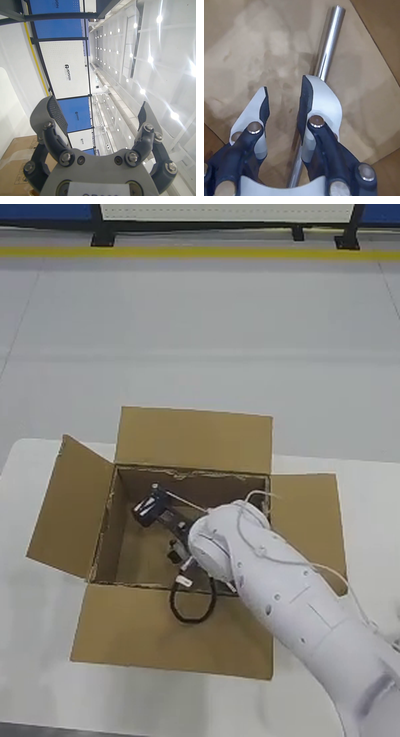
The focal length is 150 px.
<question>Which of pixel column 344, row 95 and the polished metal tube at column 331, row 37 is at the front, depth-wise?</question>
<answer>the polished metal tube at column 331, row 37</answer>
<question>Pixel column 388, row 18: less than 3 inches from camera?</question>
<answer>no</answer>
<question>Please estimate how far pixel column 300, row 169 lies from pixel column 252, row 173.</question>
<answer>~5.1 inches</answer>
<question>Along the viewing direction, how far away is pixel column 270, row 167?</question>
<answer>~8.3 inches</answer>
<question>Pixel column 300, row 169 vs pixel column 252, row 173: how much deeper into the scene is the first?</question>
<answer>~4.6 inches</answer>
